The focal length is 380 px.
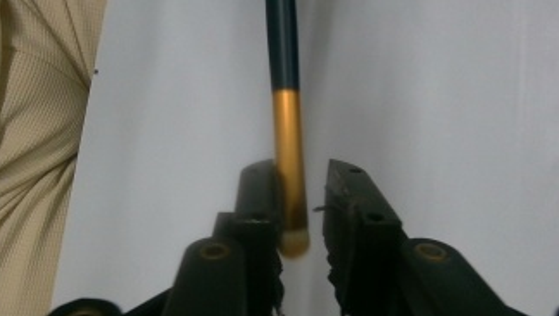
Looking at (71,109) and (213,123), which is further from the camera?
(71,109)

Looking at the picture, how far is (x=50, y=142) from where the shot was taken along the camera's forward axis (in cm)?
24.6

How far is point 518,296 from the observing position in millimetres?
236

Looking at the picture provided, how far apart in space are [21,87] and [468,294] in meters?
0.271

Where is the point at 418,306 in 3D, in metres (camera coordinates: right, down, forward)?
(0.023, 0.025, 0.063)

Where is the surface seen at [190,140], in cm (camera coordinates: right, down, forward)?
(-4.9, -0.9, 20.4)

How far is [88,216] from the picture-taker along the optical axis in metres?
0.185

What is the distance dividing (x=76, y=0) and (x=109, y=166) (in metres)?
0.144

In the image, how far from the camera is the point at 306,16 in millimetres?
232

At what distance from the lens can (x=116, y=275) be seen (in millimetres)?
184

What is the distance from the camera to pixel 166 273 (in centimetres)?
19.0

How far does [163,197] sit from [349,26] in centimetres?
15.2

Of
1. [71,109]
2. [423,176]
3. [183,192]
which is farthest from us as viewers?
[71,109]

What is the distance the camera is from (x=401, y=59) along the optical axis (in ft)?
0.795

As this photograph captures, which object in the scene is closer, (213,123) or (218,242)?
(218,242)

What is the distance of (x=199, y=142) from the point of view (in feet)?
0.672

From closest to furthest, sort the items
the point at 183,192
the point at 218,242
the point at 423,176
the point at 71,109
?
the point at 218,242 → the point at 183,192 → the point at 423,176 → the point at 71,109

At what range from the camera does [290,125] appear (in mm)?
97

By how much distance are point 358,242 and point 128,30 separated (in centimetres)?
18.4

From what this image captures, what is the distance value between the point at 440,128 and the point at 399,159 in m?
0.036

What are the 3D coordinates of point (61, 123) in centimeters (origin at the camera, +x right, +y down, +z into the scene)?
(-15.0, -2.4, 25.1)

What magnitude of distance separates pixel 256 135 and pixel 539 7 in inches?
8.81

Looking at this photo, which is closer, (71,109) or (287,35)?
(287,35)
